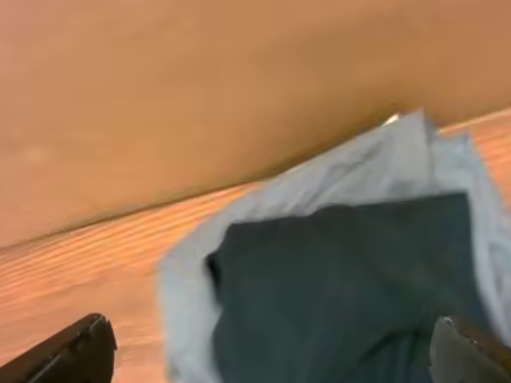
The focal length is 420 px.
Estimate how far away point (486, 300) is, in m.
0.289
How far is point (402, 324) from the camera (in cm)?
27.6
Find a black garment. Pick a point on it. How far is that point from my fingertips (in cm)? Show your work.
Where the fingertips would meet: pixel (270, 337), depth ≈ 9.5 cm
Black garment: pixel (352, 302), depth ≈ 28.3 cm
Ahead = object depth - fingertip depth = 28.3 - 9.5 = 18.8 cm
Right of the fingertips ≈ 5.6 cm
Down from the fingertips ≈ 4.5 cm
Distance = √(ahead² + right² + down²) = √(18.8² + 5.6² + 4.5²) = 20.1 cm
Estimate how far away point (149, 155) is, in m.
0.425
